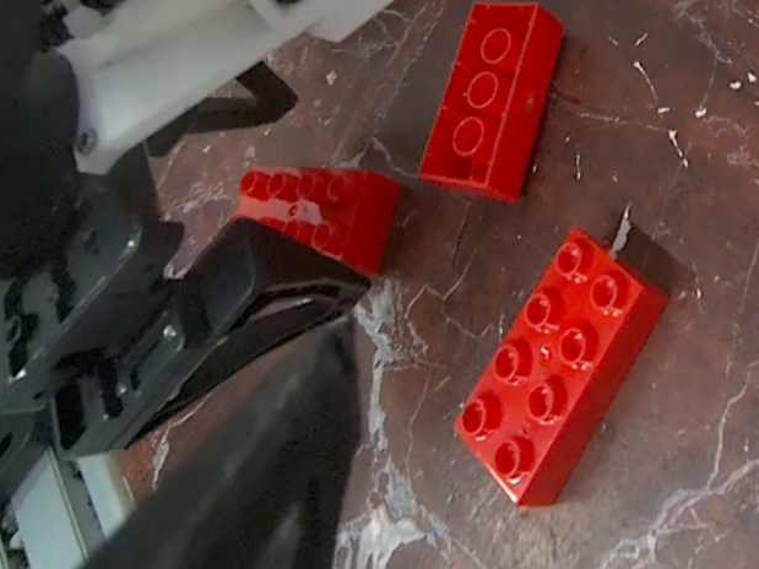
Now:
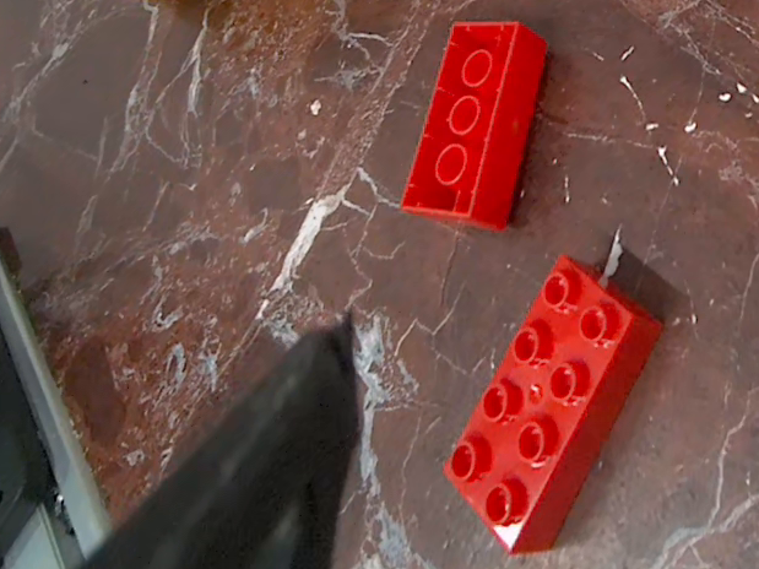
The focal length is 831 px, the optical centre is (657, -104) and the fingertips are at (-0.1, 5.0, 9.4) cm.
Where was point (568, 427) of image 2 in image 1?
[575, 389]
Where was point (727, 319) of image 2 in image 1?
[731, 295]
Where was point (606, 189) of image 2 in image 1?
[616, 167]
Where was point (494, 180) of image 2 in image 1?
[509, 154]
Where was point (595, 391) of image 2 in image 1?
[602, 357]
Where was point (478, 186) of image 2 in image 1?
[494, 158]
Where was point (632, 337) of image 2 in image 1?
[639, 308]
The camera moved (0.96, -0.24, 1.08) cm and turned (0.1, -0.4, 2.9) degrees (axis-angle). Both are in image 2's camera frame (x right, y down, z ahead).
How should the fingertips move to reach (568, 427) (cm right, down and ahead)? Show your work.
Match in image 1: (575, 389)
Lens distortion: small
Corrected for the turn = (575, 389) rotated by (-0.1, 0.4, -2.9) degrees = (606, 394)
Parallax in x = 606 - 568 = 38 px
Pixels from centre = 606 - 657 = -51 px
Depth = (focal length × move right - pixels from centre × move ahead) / parallax = (831 × 0.96 - (-51) × 1.08) / 38 = (797.76 - (-55.08)) / 38 = 852.84 / 38 = 22.4 cm
Right of the camera ≈ -2.4 cm
Down from the camera ≈ 13.4 cm
From the fingertips = (right, down, depth) - fingertips = (-2.4, 13.4, 22.4) - (-0.1, 5.0, 9.4) = (-2.3, 8.4, 13.0) cm
Is that point where the fingertips would close? no
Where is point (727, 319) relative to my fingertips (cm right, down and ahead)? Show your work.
Match in image 1: (731, 295)
Lens distortion: small
Corrected for the turn = (731, 295) rotated by (-0.1, 0.4, -2.9) degrees = (757, 293)
Parallax in x = 757 - 727 = 30 px
Pixels from centre = 757 - 657 = 100 px
Depth = (focal length × move right - pixels from centre × move ahead) / parallax = (831 × 0.96 - 100 × 1.08) / 30 = (797.76 - 108) / 30 = 689.76 / 30 = 23.0 cm
Right of the camera ≈ 2.0 cm
Down from the camera ≈ 10.9 cm
From the fingertips = (right, down, depth) - fingertips = (2.0, 10.9, 23.0) - (-0.1, 5.0, 9.4) = (2.1, 5.9, 13.6) cm
Is that point where the fingertips would close? no
